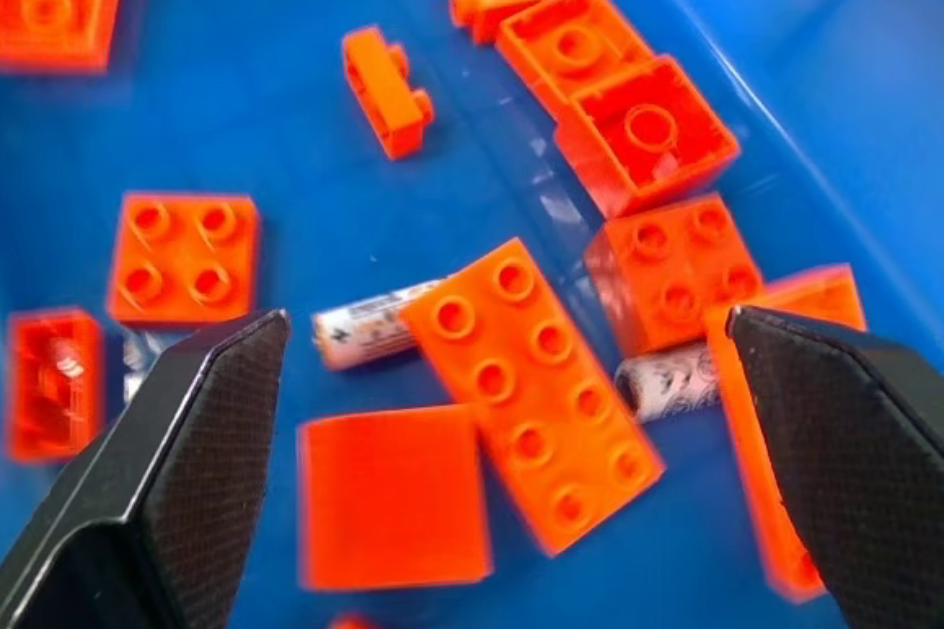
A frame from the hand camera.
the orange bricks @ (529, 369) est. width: 2.9 centimeters
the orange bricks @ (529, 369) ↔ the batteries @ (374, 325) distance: 3.4 centimeters
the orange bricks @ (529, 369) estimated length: 5.7 centimeters
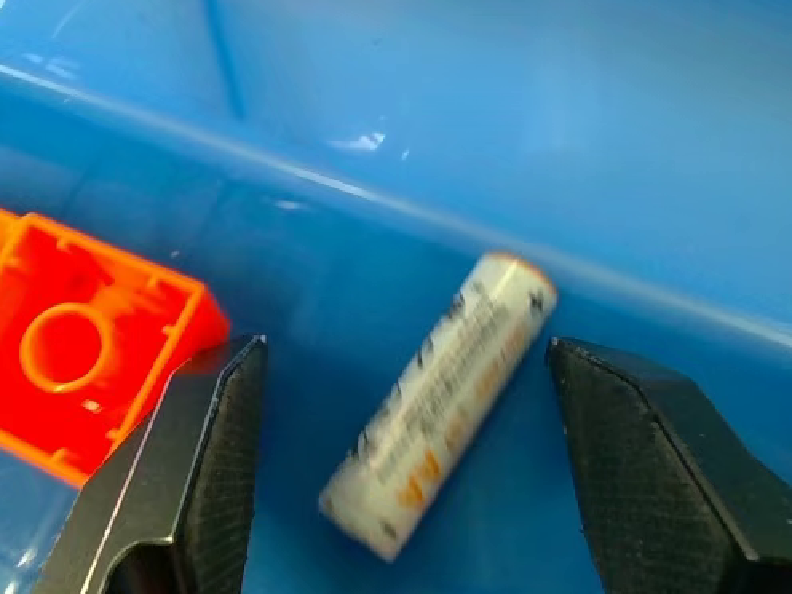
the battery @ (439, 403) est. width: 1.4 centimeters
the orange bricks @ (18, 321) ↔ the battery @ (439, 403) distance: 6.9 centimeters
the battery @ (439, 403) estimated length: 5.0 centimeters
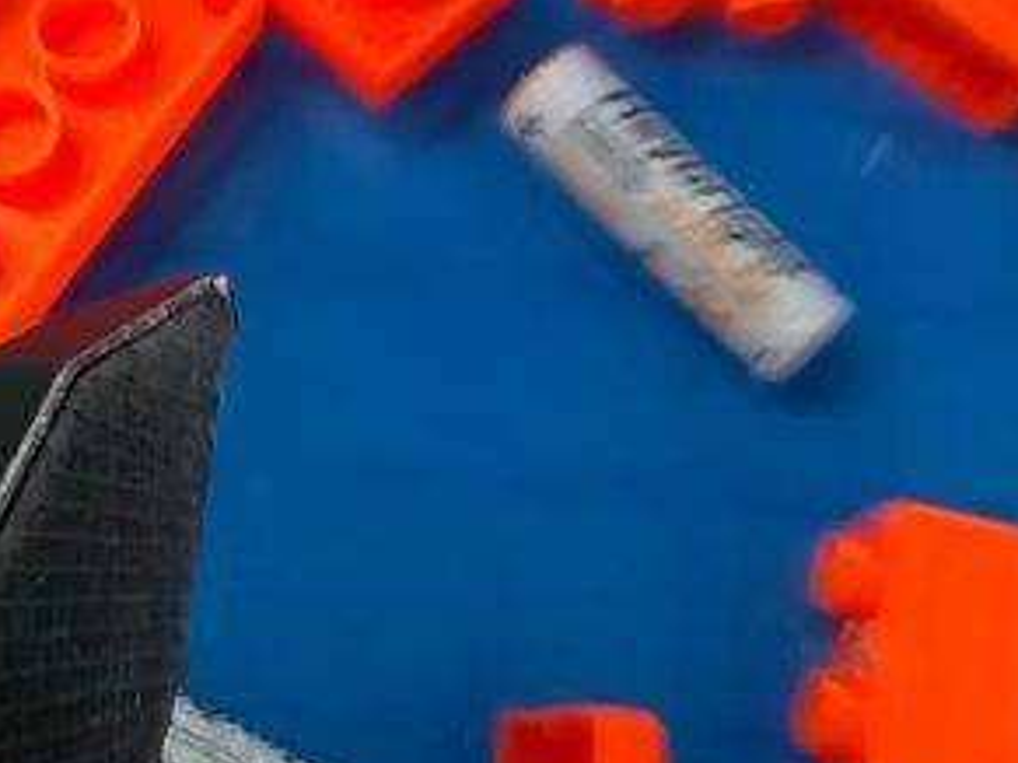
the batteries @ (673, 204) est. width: 1.5 centimeters
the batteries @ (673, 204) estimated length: 4.9 centimeters
